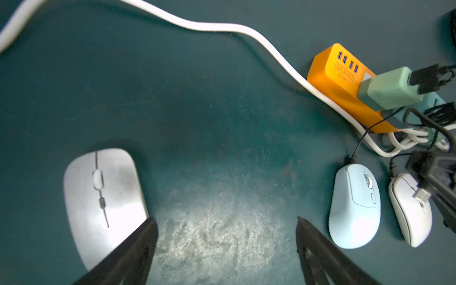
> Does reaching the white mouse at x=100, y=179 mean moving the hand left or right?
left
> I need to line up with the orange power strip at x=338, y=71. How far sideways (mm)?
144 right
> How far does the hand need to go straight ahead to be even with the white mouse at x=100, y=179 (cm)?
4.6
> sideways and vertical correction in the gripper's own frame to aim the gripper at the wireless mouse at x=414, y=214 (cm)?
28.7 right / 11.8 down
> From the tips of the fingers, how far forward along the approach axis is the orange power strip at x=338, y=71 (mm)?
156
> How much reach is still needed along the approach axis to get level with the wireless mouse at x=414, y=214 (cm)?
10.4
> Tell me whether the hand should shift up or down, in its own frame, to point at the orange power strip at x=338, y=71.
up
